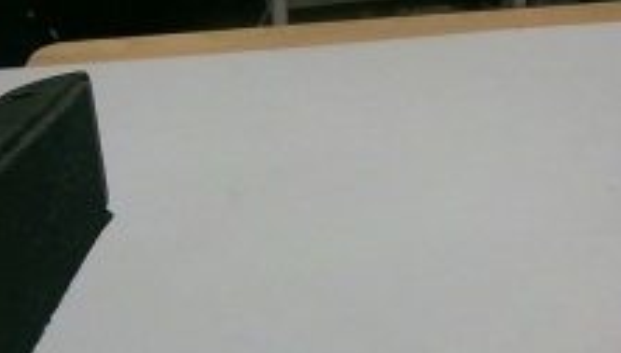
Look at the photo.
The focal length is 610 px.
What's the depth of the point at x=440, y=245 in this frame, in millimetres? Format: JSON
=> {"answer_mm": 281}
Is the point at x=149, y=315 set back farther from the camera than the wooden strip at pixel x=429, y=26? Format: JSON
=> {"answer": false}
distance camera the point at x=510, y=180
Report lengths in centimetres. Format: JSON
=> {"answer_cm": 32.1}
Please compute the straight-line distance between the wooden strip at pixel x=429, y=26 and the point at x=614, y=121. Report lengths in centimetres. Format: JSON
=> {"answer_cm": 21.4}
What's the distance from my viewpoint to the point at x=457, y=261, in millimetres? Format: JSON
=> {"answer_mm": 271}
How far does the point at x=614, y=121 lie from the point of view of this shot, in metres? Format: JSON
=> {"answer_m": 0.369}
